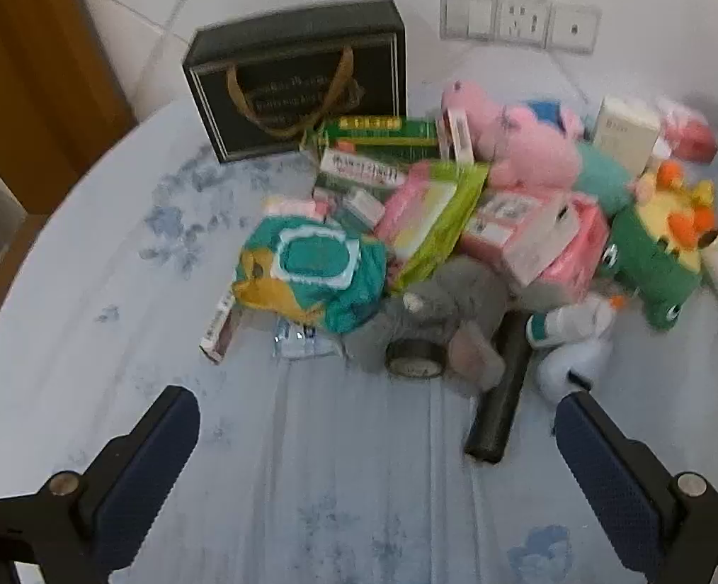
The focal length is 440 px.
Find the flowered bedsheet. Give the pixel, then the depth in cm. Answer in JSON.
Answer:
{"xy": [304, 495], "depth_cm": 36.9}

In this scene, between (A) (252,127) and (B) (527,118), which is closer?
(B) (527,118)

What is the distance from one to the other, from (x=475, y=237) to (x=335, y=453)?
0.801 ft

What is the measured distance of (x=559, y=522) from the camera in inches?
12.95

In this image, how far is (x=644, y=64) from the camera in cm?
53.6

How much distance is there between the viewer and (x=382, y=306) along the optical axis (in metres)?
0.41

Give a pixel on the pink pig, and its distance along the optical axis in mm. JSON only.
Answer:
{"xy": [530, 142], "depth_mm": 394}

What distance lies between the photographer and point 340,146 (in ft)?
1.72

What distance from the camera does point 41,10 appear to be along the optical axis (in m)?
0.46

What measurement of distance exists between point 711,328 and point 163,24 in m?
0.96

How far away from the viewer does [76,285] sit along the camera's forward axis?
52.2 cm

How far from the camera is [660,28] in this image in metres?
0.47

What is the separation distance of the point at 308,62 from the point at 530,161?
291 millimetres

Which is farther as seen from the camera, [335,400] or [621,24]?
[621,24]

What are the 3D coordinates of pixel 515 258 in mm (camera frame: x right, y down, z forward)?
(138, -29, 367)

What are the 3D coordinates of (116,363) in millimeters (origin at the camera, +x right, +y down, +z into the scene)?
(-287, 88, 455)

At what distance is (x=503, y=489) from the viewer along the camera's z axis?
1.162 feet

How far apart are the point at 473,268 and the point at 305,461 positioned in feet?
0.79

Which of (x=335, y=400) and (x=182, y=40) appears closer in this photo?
(x=335, y=400)
